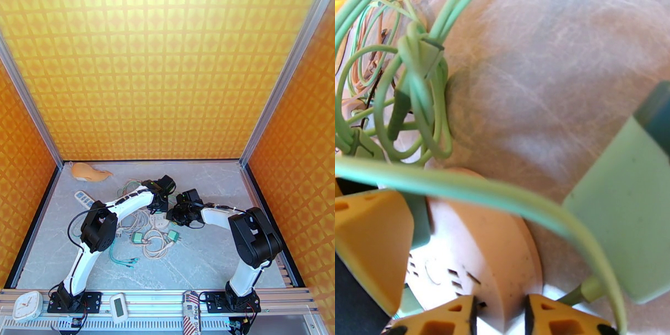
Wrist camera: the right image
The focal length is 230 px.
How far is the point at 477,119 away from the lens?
0.353 feet

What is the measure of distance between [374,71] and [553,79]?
168 mm

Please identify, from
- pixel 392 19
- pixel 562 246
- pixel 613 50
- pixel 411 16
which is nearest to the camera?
pixel 613 50

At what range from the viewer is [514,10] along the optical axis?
0.273ft

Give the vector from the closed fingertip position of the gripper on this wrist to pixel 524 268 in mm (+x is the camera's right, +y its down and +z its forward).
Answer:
(7, -13, 1)

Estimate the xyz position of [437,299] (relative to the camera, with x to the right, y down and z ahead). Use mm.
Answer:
(-38, 76, 114)

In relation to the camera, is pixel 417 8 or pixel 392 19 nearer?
pixel 417 8

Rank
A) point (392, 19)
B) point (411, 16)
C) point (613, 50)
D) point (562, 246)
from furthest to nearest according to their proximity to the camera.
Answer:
point (392, 19), point (411, 16), point (562, 246), point (613, 50)

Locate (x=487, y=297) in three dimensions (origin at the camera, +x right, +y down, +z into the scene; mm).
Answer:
(-6, 53, 83)

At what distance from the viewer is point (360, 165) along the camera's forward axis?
4.9 cm

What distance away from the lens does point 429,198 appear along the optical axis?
0.304 feet

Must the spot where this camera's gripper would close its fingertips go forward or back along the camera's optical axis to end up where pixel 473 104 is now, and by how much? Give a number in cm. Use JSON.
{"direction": "forward", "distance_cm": 2.1}

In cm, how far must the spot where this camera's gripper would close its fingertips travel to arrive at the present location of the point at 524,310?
1.2

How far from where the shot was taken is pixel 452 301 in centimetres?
7.6

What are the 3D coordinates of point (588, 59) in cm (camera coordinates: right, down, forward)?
(3.0, -3.8, 6.9)

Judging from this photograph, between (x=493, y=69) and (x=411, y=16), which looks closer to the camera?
(x=493, y=69)

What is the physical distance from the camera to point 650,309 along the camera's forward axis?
0.206 ft

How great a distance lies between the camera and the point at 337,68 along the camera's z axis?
12.69 inches

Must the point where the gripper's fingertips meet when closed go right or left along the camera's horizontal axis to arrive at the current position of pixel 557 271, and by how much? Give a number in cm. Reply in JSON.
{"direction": "right", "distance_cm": 2.2}

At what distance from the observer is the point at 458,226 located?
0.086 meters

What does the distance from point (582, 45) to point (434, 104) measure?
79 millimetres

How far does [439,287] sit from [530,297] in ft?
0.178

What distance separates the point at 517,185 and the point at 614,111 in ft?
0.164

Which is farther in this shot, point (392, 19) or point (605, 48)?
point (392, 19)

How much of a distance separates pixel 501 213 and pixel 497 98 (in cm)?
4.9

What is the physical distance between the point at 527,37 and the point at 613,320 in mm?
124

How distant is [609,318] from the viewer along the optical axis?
75mm
